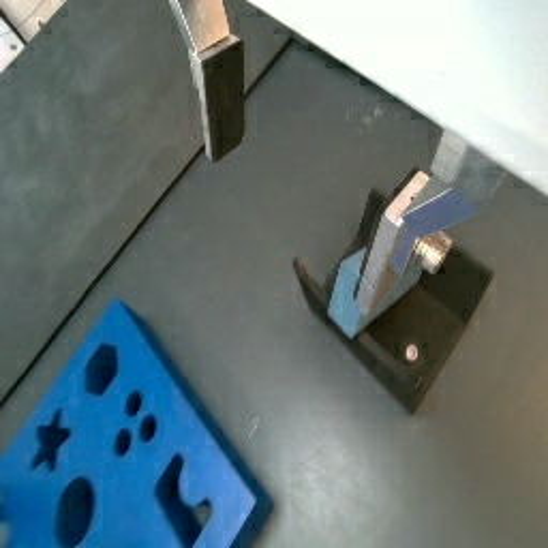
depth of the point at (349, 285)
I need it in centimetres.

24.2 cm

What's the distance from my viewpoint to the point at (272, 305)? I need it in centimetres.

36.1 cm

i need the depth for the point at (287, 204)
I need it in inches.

15.8 in

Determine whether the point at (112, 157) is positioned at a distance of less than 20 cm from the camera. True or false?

False

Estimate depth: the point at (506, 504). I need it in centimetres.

24.2 cm

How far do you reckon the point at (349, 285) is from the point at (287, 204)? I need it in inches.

7.0 in

